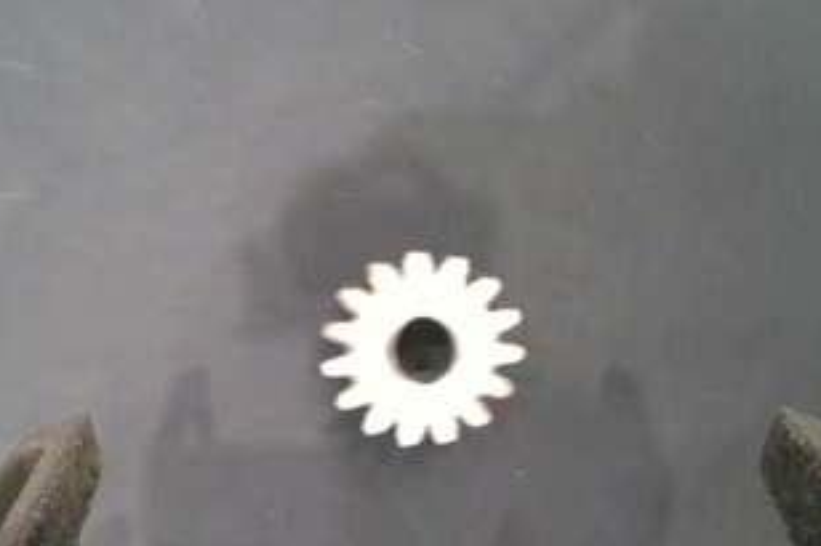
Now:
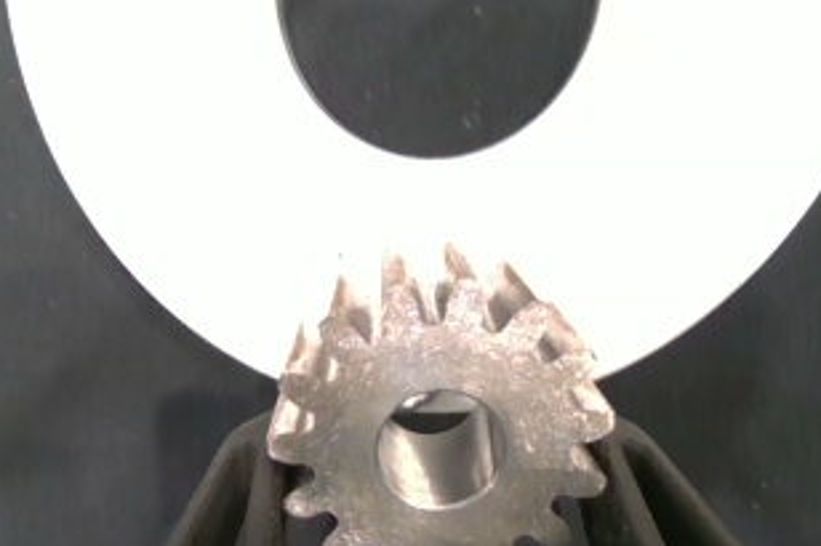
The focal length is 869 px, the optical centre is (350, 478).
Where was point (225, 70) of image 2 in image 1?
out of view
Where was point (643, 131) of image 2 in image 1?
out of view
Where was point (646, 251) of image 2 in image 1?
out of view
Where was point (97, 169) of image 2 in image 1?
out of view
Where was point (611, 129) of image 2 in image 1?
out of view
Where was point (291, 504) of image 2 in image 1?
on the gripper
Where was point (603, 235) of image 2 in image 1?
out of view
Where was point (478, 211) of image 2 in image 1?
out of view
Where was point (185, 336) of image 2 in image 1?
out of view
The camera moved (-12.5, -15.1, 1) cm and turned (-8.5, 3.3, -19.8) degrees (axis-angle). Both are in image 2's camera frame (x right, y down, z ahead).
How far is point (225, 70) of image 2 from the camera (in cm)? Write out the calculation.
Same point in image 1: out of view, so can't triangulate
Estimated depth ≈ 13.9 cm
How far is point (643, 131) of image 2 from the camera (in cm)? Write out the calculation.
Same point in image 1: out of view, so can't triangulate
Estimated depth ≈ 13.7 cm
